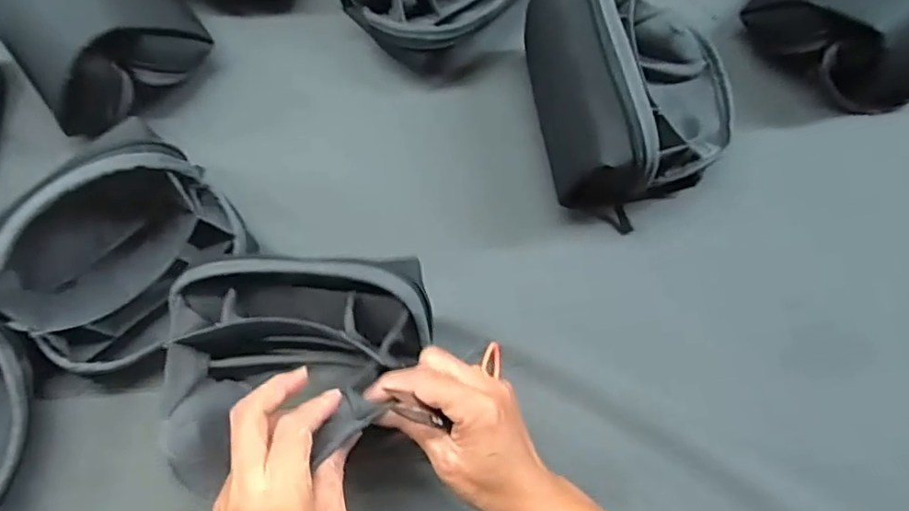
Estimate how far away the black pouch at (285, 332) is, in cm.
37.8
